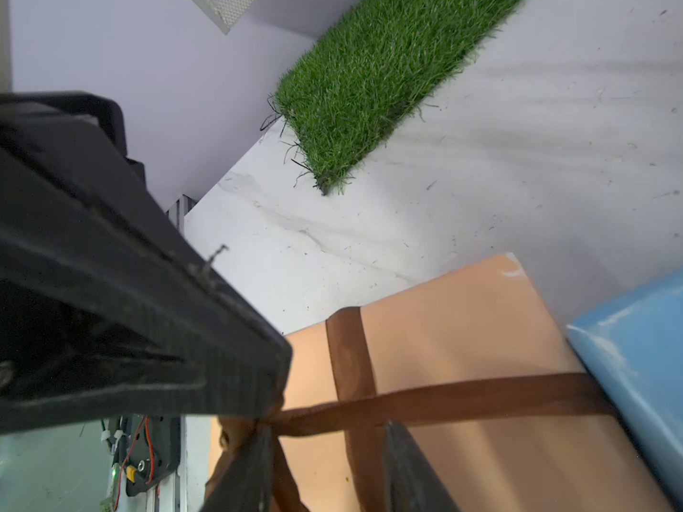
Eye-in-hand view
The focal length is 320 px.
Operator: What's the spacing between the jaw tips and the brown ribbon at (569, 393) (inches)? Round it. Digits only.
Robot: 3
